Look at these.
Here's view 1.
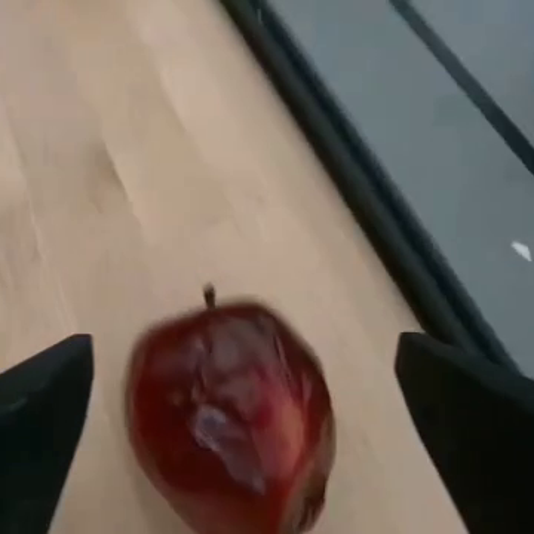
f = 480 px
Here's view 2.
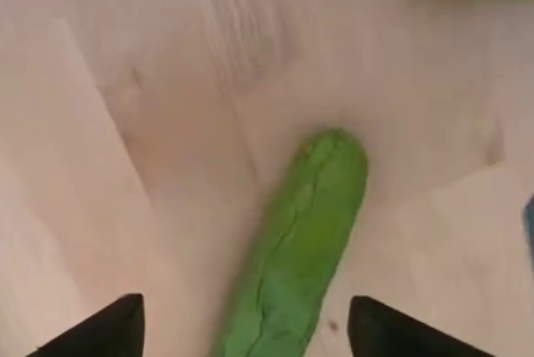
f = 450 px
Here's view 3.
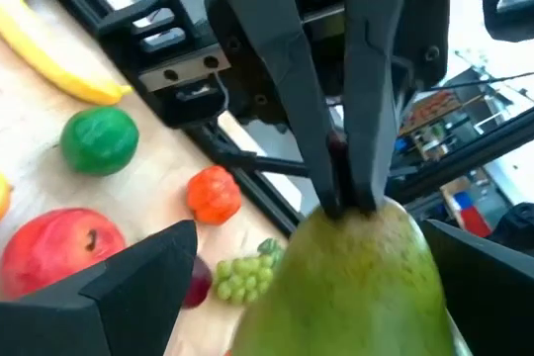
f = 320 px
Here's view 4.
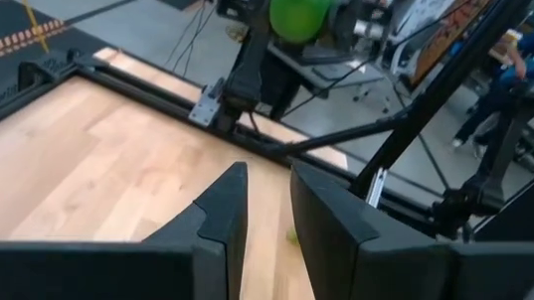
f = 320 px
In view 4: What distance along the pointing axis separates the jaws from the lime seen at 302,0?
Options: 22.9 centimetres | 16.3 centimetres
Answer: 16.3 centimetres
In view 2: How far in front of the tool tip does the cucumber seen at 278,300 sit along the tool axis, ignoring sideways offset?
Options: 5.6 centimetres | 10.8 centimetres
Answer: 5.6 centimetres
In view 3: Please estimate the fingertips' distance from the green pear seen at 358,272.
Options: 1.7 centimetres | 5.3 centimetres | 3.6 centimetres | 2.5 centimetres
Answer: 3.6 centimetres
